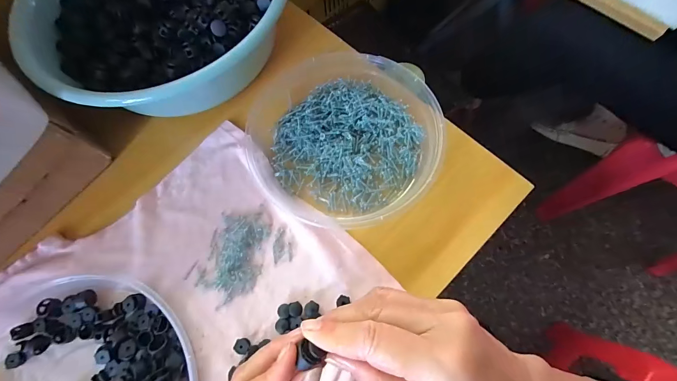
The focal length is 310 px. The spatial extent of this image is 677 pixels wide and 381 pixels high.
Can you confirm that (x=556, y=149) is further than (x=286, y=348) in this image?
Yes

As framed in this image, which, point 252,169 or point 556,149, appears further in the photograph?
point 556,149

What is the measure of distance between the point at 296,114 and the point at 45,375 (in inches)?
14.23

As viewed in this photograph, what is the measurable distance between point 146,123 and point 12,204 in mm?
149

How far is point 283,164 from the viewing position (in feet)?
1.134

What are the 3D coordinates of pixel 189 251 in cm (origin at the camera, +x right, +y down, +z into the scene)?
(-15.7, 6.5, 32.5)

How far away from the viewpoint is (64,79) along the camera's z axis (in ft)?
1.060

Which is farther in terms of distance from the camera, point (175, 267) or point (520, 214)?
point (520, 214)

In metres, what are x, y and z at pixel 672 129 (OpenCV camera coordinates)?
(0.577, -0.105, 0.531)

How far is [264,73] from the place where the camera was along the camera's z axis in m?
0.389

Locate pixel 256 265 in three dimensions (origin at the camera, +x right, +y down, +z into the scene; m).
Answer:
(-0.084, 0.077, 0.317)

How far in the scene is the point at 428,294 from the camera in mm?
303

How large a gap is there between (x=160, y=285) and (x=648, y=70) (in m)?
0.780

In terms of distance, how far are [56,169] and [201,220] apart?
6.00 inches

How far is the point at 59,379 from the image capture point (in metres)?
0.297

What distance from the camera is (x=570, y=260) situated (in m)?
0.822

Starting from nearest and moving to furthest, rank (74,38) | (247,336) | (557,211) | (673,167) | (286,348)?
(286,348), (247,336), (74,38), (673,167), (557,211)

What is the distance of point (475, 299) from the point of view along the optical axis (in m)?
0.775

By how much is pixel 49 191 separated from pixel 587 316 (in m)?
1.084

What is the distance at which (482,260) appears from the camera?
809mm

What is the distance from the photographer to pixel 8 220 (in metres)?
0.308

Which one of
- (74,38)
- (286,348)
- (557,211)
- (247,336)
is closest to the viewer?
(286,348)

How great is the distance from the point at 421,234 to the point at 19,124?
0.403m
